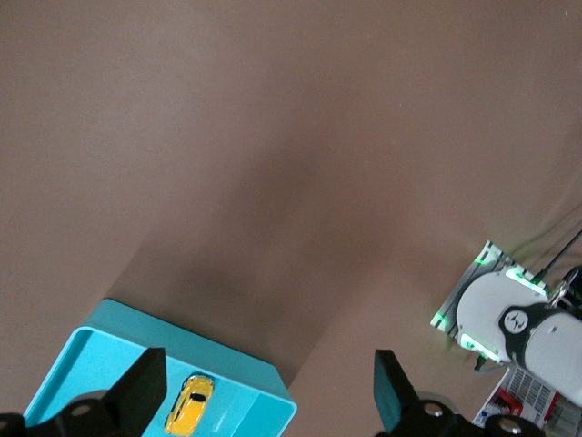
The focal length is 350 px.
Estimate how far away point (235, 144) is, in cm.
50.2
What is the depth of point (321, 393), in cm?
64.2
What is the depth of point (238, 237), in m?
0.533
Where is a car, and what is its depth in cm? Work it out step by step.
Location: (189, 404)
Edges: (176, 399), (204, 413)
Size in pixels = sqrt((204 - 176)^2 + (413 - 399)^2) = 31 px
True size: about 4.8 cm
Distance = focal length * true size / size in pixels = 350 * 4.8 / 31 = 54.2 cm
